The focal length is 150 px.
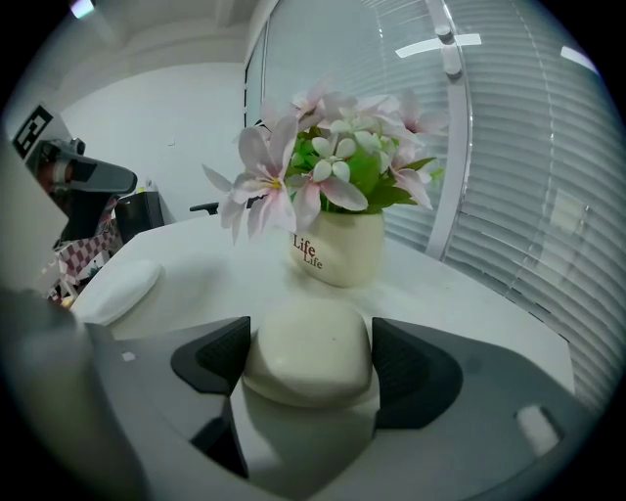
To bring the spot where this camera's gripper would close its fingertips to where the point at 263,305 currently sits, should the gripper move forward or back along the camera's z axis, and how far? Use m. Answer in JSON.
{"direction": "forward", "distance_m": 0.032}

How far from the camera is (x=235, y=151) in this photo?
152.6 cm

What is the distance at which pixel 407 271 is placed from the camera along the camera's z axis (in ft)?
0.60

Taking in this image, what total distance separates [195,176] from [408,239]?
7.055 ft

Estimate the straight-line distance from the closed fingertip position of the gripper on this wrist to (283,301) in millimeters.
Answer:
45

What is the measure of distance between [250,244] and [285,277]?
0.12 metres

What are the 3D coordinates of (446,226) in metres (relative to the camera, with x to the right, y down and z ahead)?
(0.240, -0.040, 0.210)

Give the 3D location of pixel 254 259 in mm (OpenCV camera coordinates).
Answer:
(-87, 17, 213)

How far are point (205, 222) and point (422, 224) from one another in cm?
56.1

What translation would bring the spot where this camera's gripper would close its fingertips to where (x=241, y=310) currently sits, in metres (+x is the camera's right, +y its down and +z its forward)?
(-0.064, 0.009, 0.025)

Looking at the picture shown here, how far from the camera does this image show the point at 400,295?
0.478ft

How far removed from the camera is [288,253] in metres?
0.23

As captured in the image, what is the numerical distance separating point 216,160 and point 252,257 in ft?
6.48

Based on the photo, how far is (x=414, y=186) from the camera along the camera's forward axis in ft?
0.32

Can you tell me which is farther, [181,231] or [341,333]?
[181,231]

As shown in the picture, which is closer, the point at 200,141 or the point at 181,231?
the point at 181,231

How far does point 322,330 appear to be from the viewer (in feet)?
0.24

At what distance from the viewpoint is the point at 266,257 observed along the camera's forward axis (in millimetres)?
218

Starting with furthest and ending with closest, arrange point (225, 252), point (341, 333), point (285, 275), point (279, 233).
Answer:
point (279, 233), point (225, 252), point (285, 275), point (341, 333)

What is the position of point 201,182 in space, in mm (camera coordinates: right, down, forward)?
(-1357, -812, 1475)

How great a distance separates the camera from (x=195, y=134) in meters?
1.19

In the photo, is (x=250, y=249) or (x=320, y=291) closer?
(x=320, y=291)

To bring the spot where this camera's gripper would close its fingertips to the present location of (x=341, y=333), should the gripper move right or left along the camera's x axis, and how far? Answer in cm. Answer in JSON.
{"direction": "right", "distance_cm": 2.3}

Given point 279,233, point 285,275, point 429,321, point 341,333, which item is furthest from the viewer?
point 279,233

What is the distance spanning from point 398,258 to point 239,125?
220.4 cm

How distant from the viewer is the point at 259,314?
129 mm

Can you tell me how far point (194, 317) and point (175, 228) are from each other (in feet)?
1.28
